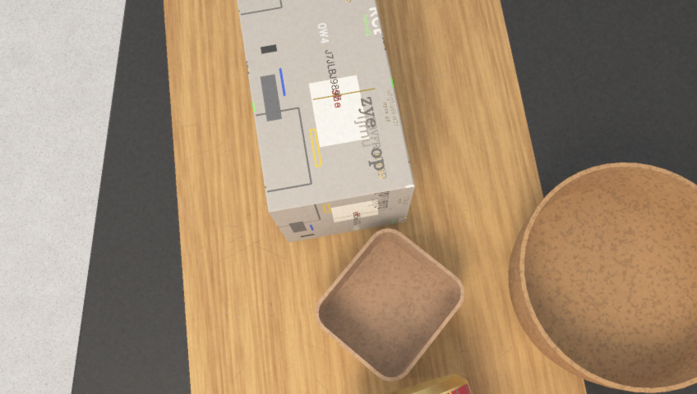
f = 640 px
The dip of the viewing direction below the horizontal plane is 76 deg.
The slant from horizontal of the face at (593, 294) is 0 deg.
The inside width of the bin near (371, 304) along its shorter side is 5.4 centimetres.
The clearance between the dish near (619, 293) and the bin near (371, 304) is 2.7 centimetres.
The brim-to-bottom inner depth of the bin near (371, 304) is 2.8 centimetres.
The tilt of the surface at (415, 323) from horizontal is 0 deg.
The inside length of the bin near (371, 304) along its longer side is 6.1 centimetres.
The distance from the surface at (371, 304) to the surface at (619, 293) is 13.6 centimetres.
